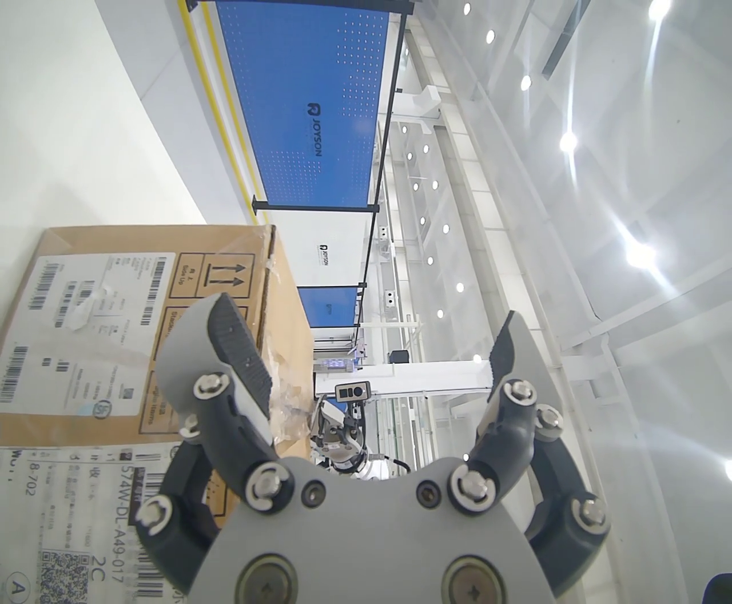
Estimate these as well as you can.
The point at <595, 390> is farther from the camera than the point at <317, 110> by 2.76 m.
The distance from the camera to the point at <144, 475> is 0.12 m.
Between the point at <313, 199> and the point at <631, 491>, the greater distance from the camera belongs to the point at <631, 491>.
